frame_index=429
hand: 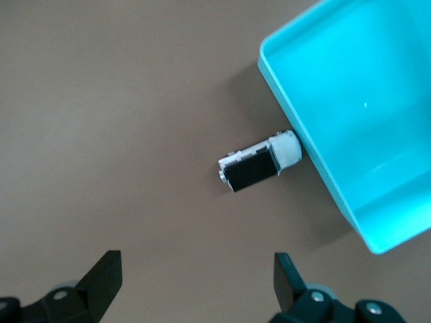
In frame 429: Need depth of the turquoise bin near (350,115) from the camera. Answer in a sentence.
In camera coordinates, the turquoise bin near (350,115) has a depth of 16.1 in.

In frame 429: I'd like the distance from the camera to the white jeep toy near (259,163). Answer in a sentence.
The distance between the lens and the white jeep toy near (259,163) is 14.8 in.

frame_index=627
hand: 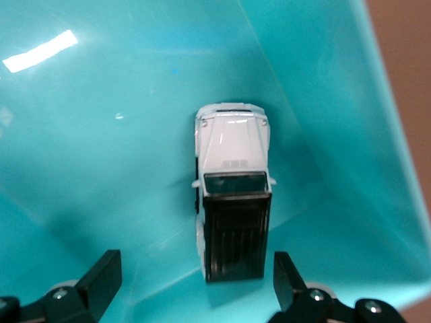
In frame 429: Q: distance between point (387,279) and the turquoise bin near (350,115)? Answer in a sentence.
Taking depth into account, point (387,279) and the turquoise bin near (350,115) are 12.5 in apart.

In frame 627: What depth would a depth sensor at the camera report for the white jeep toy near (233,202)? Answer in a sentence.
By my estimate, the white jeep toy near (233,202) is 6.4 in from the camera.

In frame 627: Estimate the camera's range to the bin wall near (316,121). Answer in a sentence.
The bin wall near (316,121) is at a depth of 7.1 in.

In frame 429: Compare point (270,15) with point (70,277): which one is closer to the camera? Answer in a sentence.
Between point (270,15) and point (70,277), the one that comes first in depth is point (270,15).

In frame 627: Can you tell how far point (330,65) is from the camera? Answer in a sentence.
By my estimate, point (330,65) is 5.1 in from the camera.

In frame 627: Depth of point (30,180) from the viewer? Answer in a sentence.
Point (30,180) appears at a camera distance of 7.9 in.

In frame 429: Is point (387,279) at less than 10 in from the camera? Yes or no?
no

